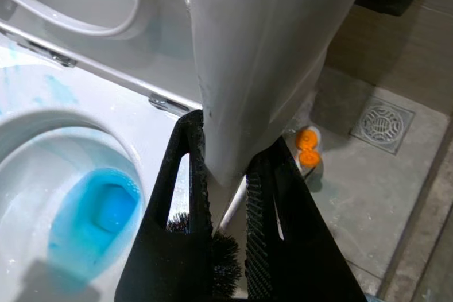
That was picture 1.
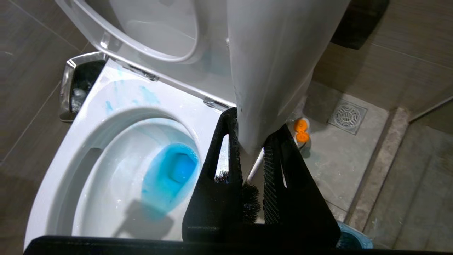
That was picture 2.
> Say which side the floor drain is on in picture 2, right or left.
right
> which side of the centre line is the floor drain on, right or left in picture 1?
right
